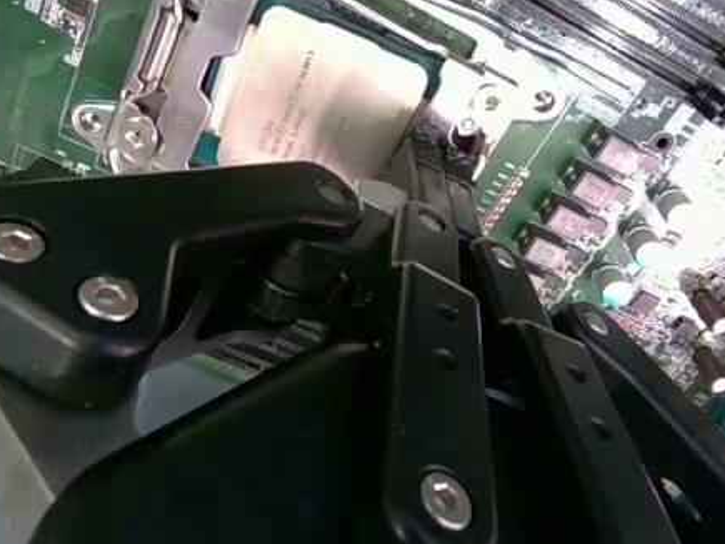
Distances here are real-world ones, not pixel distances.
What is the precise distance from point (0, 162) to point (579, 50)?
5.70 inches

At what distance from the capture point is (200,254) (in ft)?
0.294

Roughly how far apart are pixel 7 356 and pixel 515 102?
0.386 feet

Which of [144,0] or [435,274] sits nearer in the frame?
[435,274]

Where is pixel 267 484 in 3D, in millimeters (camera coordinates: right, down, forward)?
(-9, 20, 66)

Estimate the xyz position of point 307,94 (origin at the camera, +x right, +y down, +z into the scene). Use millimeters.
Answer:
(-12, -40, 146)

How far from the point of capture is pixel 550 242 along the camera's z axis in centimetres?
16.6

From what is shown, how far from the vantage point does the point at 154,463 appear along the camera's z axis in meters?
0.062

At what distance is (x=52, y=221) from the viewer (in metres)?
0.077

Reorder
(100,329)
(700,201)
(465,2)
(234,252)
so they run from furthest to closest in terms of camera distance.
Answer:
(700,201) → (465,2) → (234,252) → (100,329)

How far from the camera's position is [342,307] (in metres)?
0.111

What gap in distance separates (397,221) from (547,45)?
0.198 feet

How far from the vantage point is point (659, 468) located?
0.330 feet

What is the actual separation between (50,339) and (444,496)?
4.2cm

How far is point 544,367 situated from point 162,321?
0.168ft

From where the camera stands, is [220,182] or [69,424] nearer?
[69,424]

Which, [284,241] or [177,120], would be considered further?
[177,120]

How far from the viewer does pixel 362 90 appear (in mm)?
144

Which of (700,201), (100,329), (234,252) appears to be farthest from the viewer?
(700,201)

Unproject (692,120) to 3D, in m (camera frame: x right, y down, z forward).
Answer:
(0.079, -0.036, 0.153)

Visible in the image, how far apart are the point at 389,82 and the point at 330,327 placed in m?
0.062

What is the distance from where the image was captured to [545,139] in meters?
0.158

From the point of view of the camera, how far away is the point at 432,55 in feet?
0.462
